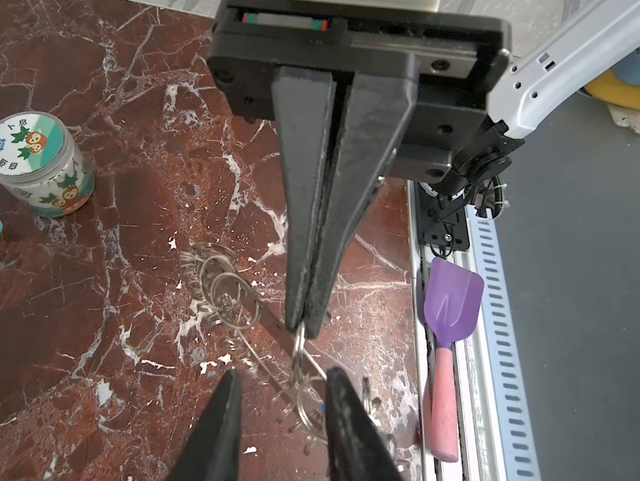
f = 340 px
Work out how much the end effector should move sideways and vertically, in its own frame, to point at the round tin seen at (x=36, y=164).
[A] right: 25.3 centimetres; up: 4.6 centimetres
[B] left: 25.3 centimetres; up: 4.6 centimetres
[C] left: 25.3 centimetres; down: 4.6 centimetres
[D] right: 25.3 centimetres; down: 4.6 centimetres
C
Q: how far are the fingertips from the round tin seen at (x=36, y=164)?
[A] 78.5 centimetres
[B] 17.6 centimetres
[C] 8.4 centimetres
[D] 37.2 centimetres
D
